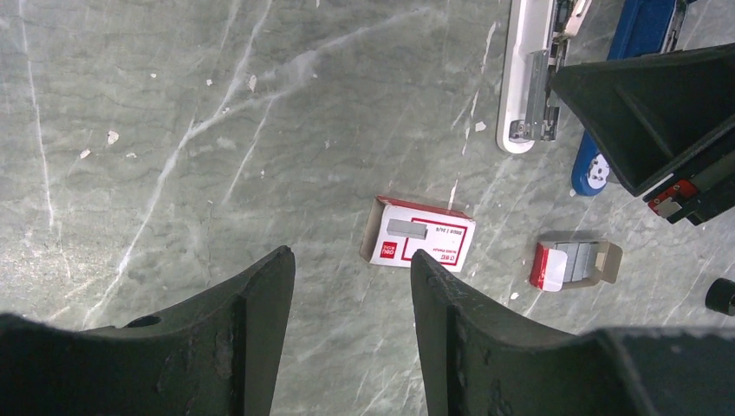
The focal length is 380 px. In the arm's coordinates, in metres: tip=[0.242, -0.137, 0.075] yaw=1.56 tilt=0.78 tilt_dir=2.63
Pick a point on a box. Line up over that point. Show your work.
Box: pixel (409, 225)
Going straight down, the gripper lands at: (303, 216)
Gap right in the picture ≈ 0.060 m
Gap up in the picture ≈ -0.007 m
Picture right, in the arm's axes = (cos(yaw), sin(yaw)) = (cos(1.56), sin(1.56)) = (0.011, 1.000)
Picture up, in the arm's axes = (-sin(yaw), cos(yaw)) = (-1.000, 0.011)
Move = gap right × picture right + gap up × picture up = 0.060 × (0.011, 1.000) + (-0.007) × (-1.000, 0.011) = (0.008, 0.060) m
New position = tip + move = (0.242, -0.137) + (0.008, 0.060) = (0.250, -0.077) m
Length of the move = √(0.008² + 0.060²) = 0.061 m
Lined up already (within 0.02 m)? 0.061 ≥ 0.02, so no
